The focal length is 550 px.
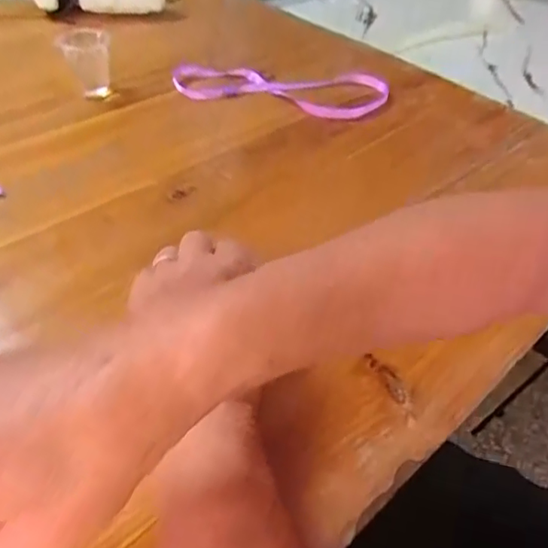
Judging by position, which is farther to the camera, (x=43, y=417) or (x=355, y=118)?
(x=355, y=118)

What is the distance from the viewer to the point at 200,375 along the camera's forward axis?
0.616 ft

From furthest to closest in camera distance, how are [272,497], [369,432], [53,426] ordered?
[369,432] → [272,497] → [53,426]

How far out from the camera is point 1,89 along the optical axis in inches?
22.56

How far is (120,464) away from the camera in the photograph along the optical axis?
0.176 m

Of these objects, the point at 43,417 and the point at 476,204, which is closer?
the point at 43,417

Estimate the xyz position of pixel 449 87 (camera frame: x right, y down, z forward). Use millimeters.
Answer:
(205, -217, 640)

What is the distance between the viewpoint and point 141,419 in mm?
179

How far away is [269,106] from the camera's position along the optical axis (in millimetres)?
578

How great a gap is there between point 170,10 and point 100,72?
217 millimetres

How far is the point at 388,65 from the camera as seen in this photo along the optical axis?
0.739m

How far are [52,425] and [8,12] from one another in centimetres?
74.5

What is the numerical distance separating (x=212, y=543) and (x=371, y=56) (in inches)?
27.01

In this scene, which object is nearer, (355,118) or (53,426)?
(53,426)

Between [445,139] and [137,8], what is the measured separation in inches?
17.91

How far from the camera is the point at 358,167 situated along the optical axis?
53.2 centimetres

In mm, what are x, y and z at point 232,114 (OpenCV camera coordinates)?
(-42, -160, 550)

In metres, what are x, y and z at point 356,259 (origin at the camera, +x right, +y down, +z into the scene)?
(0.036, -0.006, 0.238)

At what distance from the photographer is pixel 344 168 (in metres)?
0.530

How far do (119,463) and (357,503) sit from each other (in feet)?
0.539

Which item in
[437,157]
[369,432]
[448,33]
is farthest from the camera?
[448,33]

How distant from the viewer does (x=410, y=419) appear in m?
0.332

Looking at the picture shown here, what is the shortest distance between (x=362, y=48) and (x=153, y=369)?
2.216ft
